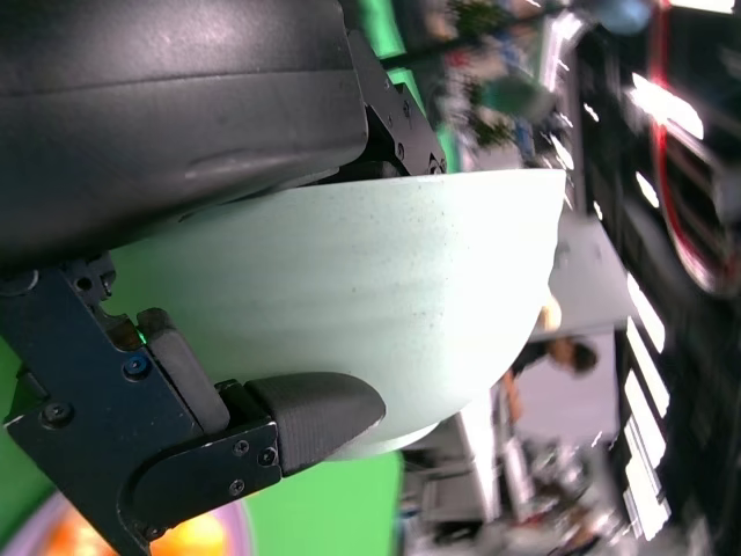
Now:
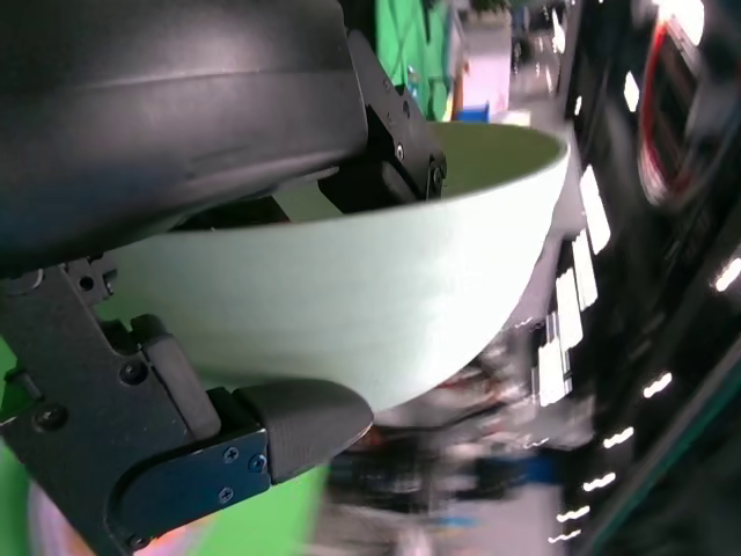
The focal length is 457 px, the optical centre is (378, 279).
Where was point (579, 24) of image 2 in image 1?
[581, 142]
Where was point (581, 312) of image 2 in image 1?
[658, 418]
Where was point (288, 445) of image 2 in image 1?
on the gripper
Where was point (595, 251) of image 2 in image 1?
[659, 349]
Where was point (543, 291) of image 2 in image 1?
[612, 402]
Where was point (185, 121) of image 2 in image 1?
moved
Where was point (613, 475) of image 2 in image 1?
out of view
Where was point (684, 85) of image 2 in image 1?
[699, 176]
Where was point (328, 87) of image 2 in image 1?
on the gripper
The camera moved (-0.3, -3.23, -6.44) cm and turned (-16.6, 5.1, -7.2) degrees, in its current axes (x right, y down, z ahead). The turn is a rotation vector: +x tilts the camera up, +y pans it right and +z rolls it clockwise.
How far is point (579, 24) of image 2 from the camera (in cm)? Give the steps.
In image 1: (581, 142)
Lens distortion: small
Corrected for the turn = (581, 142) rotated by (16.6, -5.1, 7.2) degrees = (582, 17)
Parallax in y = 17 − 24 = -7 px, too small to triangulate
Depth by eye ≈ 488.0 cm
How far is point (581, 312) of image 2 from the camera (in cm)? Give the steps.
In image 1: (658, 418)
Lens distortion: small
Corrected for the turn = (658, 418) rotated by (16.6, -5.1, 7.2) degrees = (583, 307)
Parallax in y = 307 − 312 = -5 px, too small to triangulate
Depth by eye ≈ 539.1 cm
